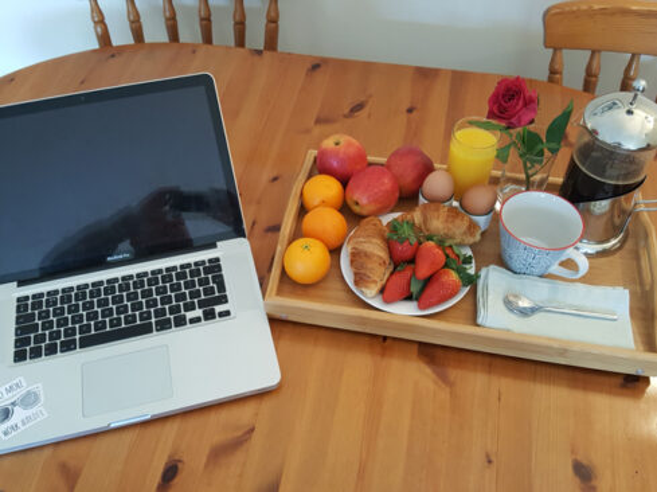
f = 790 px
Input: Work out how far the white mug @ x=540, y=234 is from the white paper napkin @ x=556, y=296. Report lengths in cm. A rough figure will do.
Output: 9 cm.
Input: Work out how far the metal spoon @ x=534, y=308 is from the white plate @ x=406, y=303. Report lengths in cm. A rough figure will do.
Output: 15 cm.
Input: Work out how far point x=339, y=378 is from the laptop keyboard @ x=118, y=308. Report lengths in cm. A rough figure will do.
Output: 29 cm.
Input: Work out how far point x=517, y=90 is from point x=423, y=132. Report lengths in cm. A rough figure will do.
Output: 30 cm.
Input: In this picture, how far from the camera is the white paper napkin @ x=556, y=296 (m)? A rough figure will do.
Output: 0.97 m.
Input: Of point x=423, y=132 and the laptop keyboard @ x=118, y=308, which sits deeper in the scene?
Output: Point x=423, y=132.
